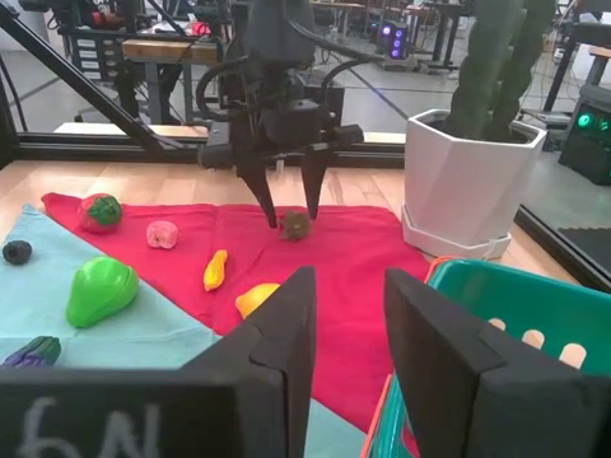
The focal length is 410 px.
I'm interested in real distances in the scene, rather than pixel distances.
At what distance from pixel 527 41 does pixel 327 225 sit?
0.28 m

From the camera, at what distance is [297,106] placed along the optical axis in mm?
391

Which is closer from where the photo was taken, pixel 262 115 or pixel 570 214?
pixel 262 115

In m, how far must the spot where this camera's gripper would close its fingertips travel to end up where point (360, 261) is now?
0.34

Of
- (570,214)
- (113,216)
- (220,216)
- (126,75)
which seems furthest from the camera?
(570,214)

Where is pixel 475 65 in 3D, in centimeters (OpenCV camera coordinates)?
(16.9, -16.3, 40.9)

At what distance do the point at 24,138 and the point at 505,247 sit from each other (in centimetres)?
71.8

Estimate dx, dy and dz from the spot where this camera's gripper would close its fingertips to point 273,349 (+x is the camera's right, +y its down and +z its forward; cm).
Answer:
(-1.7, 0.1, -4.3)

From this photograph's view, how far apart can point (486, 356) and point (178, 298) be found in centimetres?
34.2

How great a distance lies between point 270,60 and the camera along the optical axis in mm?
363

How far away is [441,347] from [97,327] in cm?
33.1

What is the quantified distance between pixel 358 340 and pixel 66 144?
1.858 ft

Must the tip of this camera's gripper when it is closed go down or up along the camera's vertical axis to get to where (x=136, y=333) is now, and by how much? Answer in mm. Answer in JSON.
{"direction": "down", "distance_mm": 66}

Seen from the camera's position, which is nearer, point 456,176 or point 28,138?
point 456,176

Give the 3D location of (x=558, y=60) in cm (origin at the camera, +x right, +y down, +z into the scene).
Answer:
(215.9, -144.2, 349.4)

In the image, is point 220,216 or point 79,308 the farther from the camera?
point 220,216

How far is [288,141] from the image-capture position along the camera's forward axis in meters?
0.40

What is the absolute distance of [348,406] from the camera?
290 millimetres

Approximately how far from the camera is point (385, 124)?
11.004 feet

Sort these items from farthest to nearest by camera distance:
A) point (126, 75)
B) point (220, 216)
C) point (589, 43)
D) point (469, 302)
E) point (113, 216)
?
point (589, 43) > point (126, 75) > point (220, 216) > point (113, 216) > point (469, 302)

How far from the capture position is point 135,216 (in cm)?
49.6

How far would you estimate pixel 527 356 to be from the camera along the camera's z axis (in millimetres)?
64

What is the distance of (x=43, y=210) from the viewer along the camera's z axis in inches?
19.85

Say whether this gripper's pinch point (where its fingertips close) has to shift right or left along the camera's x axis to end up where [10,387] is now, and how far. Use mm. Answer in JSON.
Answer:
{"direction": "left", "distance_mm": 36}

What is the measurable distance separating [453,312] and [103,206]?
450mm

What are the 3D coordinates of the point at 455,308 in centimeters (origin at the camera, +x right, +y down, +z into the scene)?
(3.0, 1.6, 8.3)

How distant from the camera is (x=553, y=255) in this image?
47.8cm
